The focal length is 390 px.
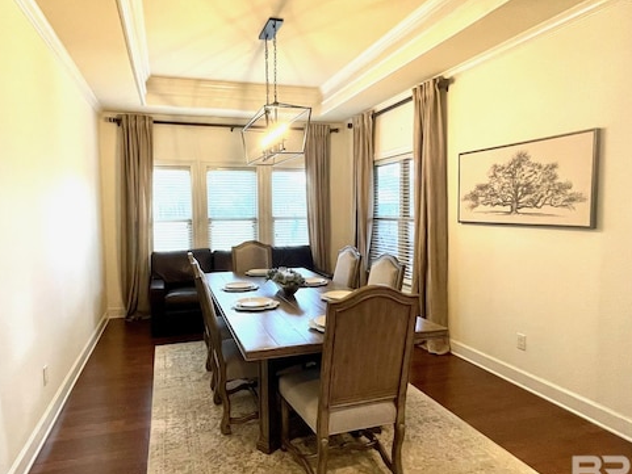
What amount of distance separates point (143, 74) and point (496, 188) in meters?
3.63

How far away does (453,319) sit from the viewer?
13.1ft

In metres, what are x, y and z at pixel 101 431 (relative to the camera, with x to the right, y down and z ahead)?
(-1.40, 1.26, 2.49)

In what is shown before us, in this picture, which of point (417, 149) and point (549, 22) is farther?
point (417, 149)

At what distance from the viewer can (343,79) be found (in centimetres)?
473

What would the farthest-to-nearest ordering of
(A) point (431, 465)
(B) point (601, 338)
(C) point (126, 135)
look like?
(C) point (126, 135) → (B) point (601, 338) → (A) point (431, 465)

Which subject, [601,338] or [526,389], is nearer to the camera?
[601,338]

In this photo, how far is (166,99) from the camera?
463cm

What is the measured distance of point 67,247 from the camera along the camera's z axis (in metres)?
3.14

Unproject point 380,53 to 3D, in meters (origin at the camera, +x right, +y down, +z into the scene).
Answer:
(0.62, -1.82, 3.92)

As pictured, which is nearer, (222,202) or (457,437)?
(457,437)

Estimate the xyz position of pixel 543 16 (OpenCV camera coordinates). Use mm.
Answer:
(1533, -1504, 2784)

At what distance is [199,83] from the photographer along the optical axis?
4716 mm

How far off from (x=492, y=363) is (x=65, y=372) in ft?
11.5

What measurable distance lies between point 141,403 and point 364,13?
3.48 metres

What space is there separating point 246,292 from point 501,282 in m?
2.13

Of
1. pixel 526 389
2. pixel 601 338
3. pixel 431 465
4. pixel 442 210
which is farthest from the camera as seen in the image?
pixel 442 210

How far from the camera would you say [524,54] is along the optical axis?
3123mm

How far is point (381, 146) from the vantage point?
510cm

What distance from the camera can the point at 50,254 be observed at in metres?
2.69

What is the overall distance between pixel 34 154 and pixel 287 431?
2341 mm

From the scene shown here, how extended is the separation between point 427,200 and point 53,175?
10.8ft

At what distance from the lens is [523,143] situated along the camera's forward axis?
3.15 metres
